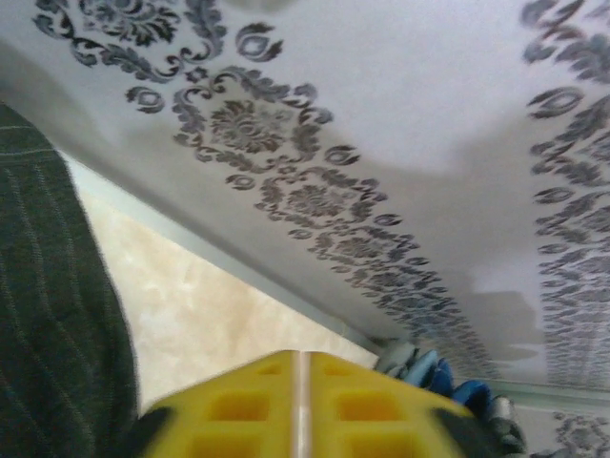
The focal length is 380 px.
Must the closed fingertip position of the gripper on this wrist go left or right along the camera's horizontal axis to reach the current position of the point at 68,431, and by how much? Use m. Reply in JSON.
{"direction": "left", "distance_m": 0.089}

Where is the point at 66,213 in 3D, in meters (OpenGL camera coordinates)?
(-0.095, 0.008, -0.152)

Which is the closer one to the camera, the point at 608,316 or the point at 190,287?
the point at 190,287

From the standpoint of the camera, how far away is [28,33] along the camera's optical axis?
0.122 m

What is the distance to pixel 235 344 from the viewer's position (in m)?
0.234

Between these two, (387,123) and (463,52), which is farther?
(387,123)

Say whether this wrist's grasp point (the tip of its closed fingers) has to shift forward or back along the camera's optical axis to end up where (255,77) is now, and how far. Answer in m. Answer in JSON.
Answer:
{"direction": "forward", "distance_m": 0.035}

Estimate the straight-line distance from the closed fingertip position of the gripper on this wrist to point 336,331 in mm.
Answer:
293

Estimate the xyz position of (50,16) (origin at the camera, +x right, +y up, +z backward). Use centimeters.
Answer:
(-7.8, 6.7, -11.6)

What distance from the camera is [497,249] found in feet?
0.722

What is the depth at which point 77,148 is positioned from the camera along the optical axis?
0.163 m

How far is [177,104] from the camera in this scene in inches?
5.67

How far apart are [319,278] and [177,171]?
0.150m

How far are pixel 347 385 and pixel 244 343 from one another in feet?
0.587

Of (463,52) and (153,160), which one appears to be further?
(153,160)

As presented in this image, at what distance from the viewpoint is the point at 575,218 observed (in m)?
0.180

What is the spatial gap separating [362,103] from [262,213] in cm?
9.8

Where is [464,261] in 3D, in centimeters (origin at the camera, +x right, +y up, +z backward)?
(10.7, -1.9, -24.1)

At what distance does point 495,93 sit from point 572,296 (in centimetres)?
22.1

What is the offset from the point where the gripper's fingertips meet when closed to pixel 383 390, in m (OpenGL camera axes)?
(0.015, 0.004, 0.023)

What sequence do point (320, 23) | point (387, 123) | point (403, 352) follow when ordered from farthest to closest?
1. point (403, 352)
2. point (387, 123)
3. point (320, 23)

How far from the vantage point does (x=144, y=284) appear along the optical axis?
0.183m

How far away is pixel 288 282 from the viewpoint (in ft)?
0.977

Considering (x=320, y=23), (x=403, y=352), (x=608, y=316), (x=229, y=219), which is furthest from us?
(x=403, y=352)

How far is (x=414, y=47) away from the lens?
0.111 meters

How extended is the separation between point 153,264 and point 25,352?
66 mm

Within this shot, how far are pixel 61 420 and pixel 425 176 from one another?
0.580 feet
